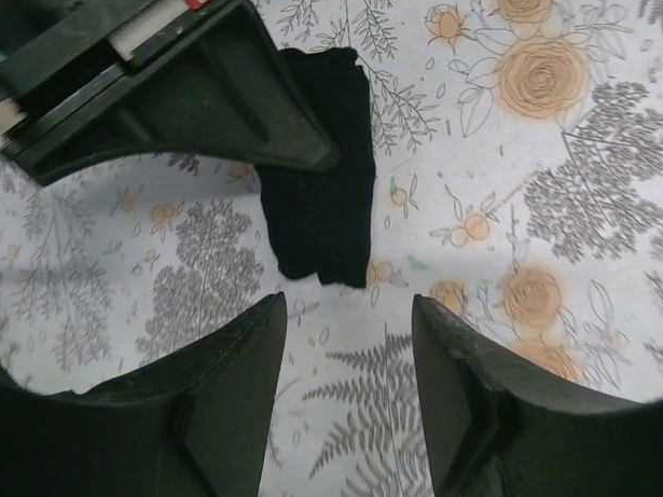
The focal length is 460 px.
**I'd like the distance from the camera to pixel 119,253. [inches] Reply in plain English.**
The range from the camera to pixel 119,253 is 11.5 inches.

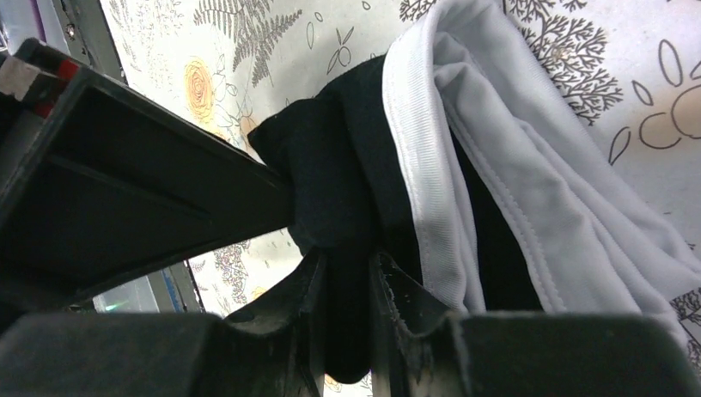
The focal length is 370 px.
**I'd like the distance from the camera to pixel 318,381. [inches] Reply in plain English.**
The range from the camera to pixel 318,381 is 3.4 inches.

